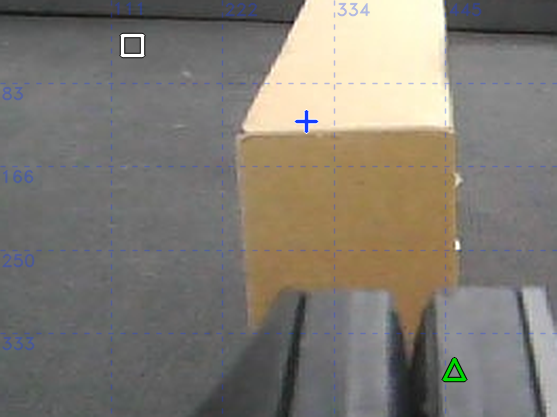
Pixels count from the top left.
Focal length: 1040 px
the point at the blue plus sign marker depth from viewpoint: 266 millimetres
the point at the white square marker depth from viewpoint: 897 millimetres
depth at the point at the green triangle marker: 99 millimetres
